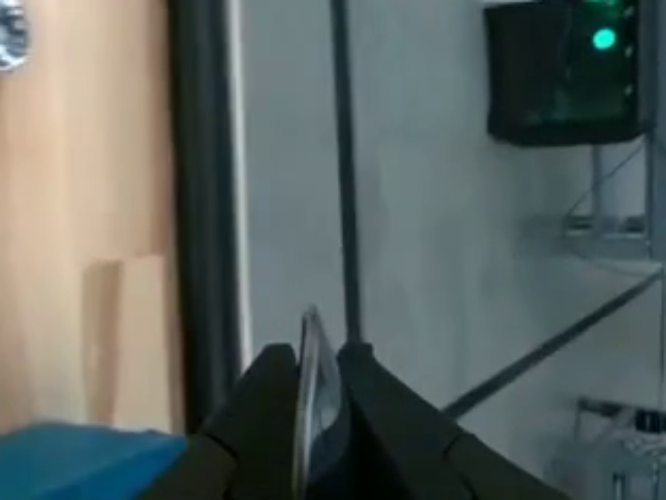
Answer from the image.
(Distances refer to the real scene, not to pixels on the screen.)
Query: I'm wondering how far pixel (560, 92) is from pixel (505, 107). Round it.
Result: around 0.2 m
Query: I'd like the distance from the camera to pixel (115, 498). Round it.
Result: around 0.2 m
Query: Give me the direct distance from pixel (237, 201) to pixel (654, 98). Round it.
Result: around 2.4 m
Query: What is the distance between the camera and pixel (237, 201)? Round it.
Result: around 0.3 m
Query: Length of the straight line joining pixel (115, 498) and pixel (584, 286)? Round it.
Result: around 3.6 m
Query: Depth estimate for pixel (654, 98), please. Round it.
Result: around 2.4 m
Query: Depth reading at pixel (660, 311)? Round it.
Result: around 4.8 m
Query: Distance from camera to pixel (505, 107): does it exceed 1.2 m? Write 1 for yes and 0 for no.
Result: 1
